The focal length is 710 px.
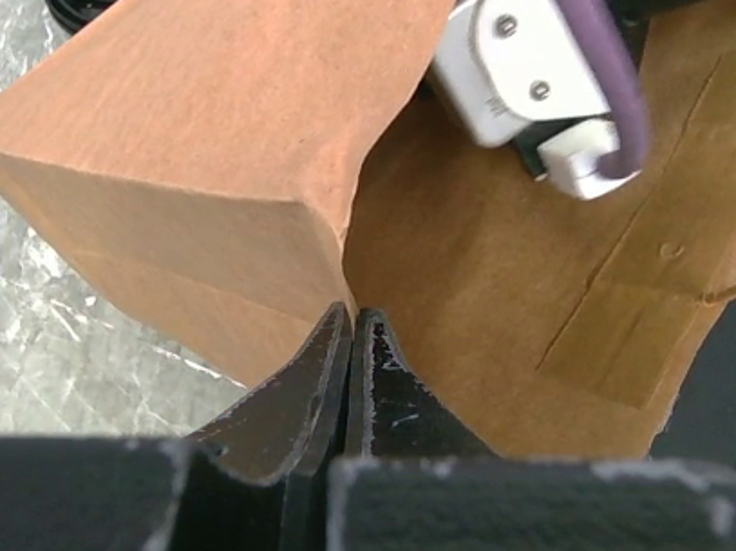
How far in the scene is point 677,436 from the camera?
414 mm

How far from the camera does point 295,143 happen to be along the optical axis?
13.7 cm

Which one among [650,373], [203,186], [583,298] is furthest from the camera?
[583,298]

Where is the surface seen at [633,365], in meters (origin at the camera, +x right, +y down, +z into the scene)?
(0.085, 0.029, 0.224)

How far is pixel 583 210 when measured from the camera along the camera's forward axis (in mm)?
266

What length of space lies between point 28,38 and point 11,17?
0.067ft

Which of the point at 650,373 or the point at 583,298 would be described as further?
the point at 583,298

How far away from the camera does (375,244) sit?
29.5cm

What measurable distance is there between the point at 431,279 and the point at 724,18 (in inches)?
5.80

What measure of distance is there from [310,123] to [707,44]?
19.1cm

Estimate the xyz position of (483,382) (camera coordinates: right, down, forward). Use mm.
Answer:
(40, 37, 247)

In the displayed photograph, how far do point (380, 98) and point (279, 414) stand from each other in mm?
69

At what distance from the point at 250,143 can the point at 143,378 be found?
286 mm

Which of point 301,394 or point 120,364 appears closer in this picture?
point 301,394

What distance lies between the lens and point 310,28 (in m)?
0.154

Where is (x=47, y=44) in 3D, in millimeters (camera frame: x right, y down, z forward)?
(-208, -150, 456)

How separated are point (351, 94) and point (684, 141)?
16.5cm

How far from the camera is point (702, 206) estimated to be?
0.779 feet

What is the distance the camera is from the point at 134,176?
6.56 inches

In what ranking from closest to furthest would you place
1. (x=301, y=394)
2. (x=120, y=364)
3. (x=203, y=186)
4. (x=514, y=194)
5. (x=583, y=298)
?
(x=301, y=394), (x=203, y=186), (x=583, y=298), (x=514, y=194), (x=120, y=364)

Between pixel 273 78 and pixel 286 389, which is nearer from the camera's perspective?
pixel 286 389

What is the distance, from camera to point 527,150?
19.4cm

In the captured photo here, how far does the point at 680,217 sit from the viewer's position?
24.1cm
